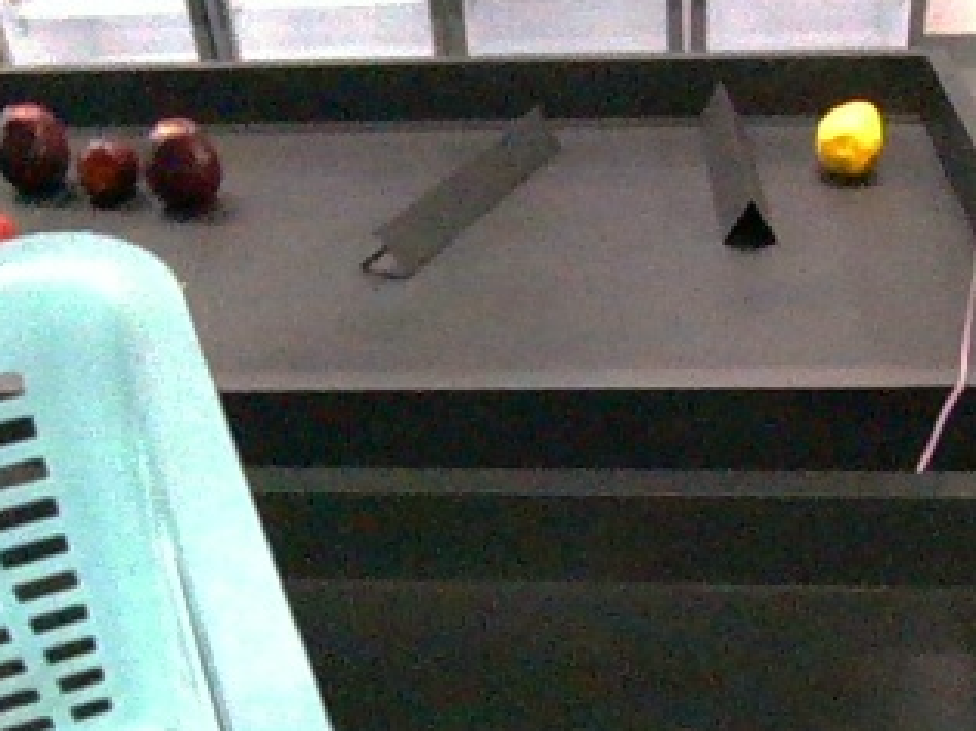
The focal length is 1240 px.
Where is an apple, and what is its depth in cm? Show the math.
Pixel: (32, 144)
Edge pixels: (32, 103), (32, 193)
Apparent span = 193 - 103 = 90 px
Actual span ~ 9.2 cm
Depth = focal length * actual span / apparent span = 1240 * 9.2 / 90 = 126.8 cm
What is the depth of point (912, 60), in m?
1.355
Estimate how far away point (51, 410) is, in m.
0.342
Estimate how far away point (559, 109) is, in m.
1.408
